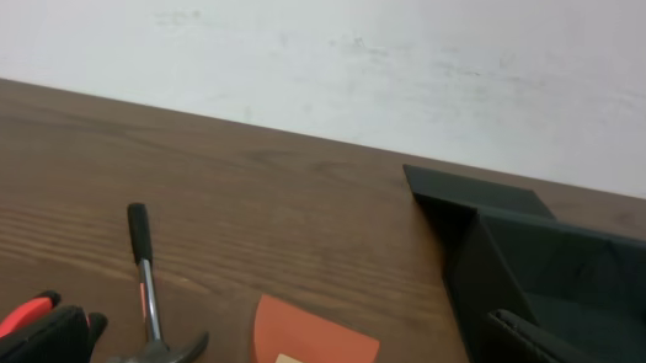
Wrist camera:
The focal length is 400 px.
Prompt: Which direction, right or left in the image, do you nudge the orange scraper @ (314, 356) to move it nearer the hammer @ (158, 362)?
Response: left

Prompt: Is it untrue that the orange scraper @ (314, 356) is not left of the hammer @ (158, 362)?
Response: no

